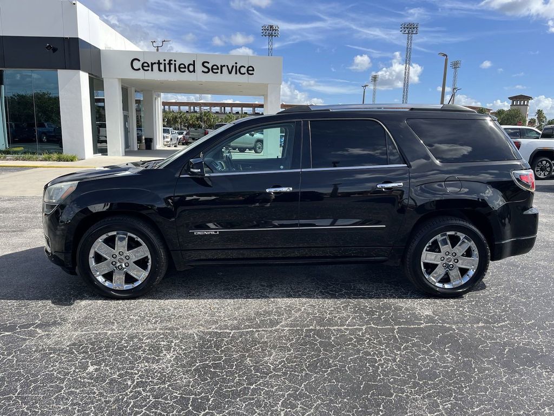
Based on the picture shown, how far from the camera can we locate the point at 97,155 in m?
20.9

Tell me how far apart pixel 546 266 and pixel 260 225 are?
150 inches

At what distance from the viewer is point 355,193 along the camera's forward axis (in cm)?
383

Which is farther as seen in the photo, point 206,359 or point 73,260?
point 73,260

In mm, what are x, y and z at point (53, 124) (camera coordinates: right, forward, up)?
(-10821, 19297, 4053)

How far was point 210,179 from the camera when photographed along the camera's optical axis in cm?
379

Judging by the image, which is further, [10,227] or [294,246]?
[10,227]

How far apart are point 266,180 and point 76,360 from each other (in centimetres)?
213

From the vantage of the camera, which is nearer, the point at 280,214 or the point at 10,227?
the point at 280,214

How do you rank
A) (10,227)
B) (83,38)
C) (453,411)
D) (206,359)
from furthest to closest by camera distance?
1. (83,38)
2. (10,227)
3. (206,359)
4. (453,411)

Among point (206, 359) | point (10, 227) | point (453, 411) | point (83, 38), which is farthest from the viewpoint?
point (83, 38)

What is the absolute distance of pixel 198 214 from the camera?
3781 mm

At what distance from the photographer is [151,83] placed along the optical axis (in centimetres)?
2347

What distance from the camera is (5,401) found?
2451 millimetres

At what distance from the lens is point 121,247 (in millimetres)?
3809

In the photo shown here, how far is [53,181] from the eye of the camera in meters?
4.07

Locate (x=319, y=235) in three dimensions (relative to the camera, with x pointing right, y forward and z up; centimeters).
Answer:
(42, 389, -27)

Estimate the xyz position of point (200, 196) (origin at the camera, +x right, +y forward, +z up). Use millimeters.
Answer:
(-724, 3764, 110)

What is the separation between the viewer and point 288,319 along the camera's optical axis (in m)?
3.56

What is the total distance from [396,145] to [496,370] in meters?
2.15

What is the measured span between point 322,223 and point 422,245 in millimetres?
1022

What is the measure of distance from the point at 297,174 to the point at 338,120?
721 mm

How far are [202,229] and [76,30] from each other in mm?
18462
